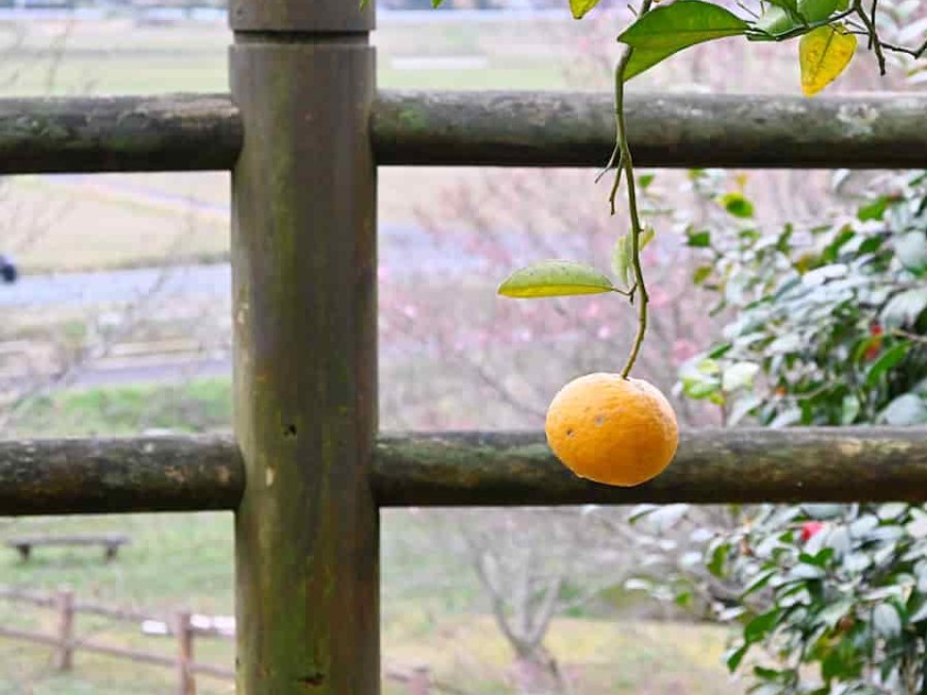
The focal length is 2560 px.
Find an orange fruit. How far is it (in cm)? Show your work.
Position in the image: (612, 429)
Edge pixels: (546, 414), (678, 444)
Span in pixels = sqrt((678 - 546)^2 + (444 - 414)^2) = 135 px
Actual span: about 8.2 cm
Distance from the camera = focal length * actual span / span in pixels = 2560 * 8.2 / 135 = 155.5 cm
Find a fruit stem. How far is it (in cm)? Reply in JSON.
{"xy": [632, 196], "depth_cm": 150.4}
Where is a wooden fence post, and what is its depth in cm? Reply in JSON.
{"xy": [303, 325], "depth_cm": 241.3}
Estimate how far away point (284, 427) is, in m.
2.427
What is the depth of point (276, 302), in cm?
240.9
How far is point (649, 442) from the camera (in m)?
1.542
